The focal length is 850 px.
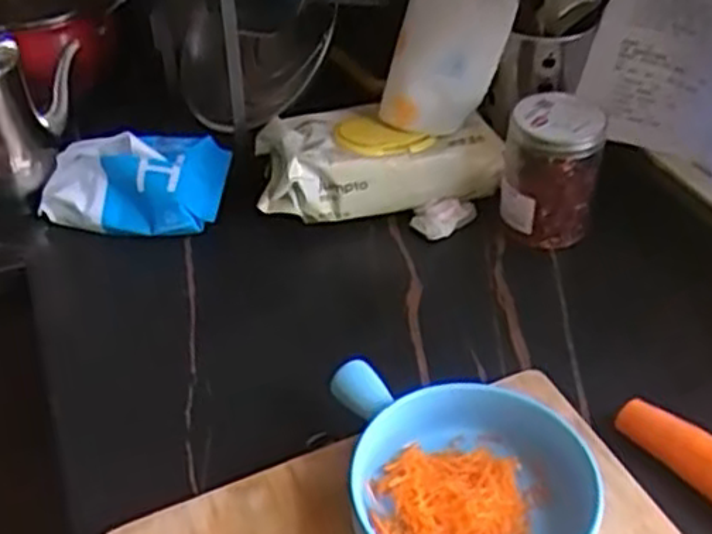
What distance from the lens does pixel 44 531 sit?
1.000 metres

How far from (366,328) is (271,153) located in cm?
21.3

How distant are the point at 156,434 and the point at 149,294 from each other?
190 millimetres

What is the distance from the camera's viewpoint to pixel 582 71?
0.790 metres

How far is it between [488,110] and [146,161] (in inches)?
13.08

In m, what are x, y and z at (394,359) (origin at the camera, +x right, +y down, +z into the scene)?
(0.032, 0.076, 0.700)

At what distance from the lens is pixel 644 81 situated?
2.590 feet

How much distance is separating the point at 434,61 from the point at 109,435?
0.545 metres

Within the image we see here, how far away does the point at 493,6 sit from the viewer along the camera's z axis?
0.723 metres

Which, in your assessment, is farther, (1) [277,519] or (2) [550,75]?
(2) [550,75]

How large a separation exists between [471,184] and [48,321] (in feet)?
1.472

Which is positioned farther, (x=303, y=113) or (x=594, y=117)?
(x=303, y=113)

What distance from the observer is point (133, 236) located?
828 mm

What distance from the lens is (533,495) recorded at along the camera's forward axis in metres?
0.562

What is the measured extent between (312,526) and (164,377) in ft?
1.365

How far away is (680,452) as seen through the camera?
1.937ft

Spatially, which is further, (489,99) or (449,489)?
(489,99)

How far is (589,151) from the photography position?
738 millimetres

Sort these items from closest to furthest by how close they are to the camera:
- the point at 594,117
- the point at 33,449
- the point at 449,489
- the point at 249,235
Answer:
the point at 449,489 → the point at 594,117 → the point at 249,235 → the point at 33,449

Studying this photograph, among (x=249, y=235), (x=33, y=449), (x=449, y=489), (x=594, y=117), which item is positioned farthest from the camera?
(x=33, y=449)

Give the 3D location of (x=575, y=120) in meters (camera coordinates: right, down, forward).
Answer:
(0.191, -0.127, 0.742)

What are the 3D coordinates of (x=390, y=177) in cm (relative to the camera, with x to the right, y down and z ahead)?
(3.2, -8.4, 79.7)

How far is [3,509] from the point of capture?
3.188 ft
